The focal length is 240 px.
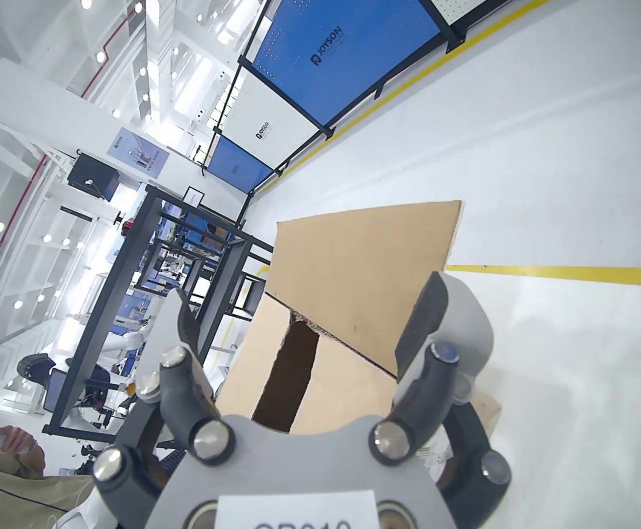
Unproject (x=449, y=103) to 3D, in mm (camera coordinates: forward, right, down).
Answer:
(1356, 796, -976)

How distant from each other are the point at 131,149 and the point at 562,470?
426.0cm

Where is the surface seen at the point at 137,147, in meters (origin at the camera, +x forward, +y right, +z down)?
(3.097, -2.358, -1.615)

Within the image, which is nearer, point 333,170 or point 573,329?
point 573,329

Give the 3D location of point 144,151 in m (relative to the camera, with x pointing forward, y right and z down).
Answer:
(3.138, -2.286, -1.581)

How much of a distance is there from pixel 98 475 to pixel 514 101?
1.583 metres

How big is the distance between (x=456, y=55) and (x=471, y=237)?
1.390 m

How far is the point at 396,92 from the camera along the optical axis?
6.193ft

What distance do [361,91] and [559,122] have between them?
5.641 feet

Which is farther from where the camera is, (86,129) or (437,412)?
(86,129)

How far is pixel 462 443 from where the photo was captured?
70 millimetres

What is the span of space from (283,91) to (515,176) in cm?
229.3

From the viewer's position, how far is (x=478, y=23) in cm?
137.5

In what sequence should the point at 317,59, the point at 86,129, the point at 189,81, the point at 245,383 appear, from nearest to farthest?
the point at 245,383 < the point at 317,59 < the point at 86,129 < the point at 189,81

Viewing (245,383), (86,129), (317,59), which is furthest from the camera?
(86,129)

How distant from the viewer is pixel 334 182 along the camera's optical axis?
2185 millimetres

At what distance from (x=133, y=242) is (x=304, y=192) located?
2.146 m

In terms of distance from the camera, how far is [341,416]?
0.180 meters

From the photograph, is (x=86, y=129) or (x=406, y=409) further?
(x=86, y=129)

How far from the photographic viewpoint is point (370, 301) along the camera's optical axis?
185 mm

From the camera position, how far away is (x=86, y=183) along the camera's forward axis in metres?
2.851

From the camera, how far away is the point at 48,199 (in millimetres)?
3541

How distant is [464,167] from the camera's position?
1111 mm
